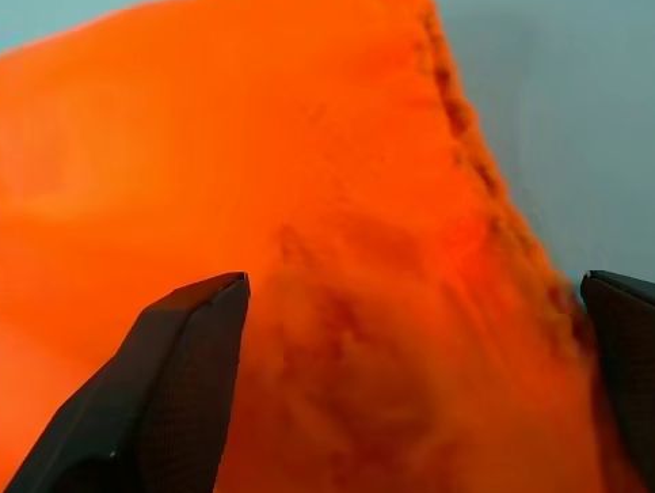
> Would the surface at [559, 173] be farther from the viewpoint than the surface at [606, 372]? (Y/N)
Y
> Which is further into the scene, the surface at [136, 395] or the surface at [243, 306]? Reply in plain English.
The surface at [243, 306] is the more distant one.
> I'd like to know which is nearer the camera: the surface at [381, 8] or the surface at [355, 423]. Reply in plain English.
I'd say the surface at [355, 423].
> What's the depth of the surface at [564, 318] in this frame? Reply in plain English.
Somewhere near 8.9 centimeters.
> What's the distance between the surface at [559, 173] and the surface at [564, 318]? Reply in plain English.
It comes to 3.3 centimeters.
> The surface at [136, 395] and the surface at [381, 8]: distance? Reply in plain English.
Roughly 9.6 centimeters in a straight line.
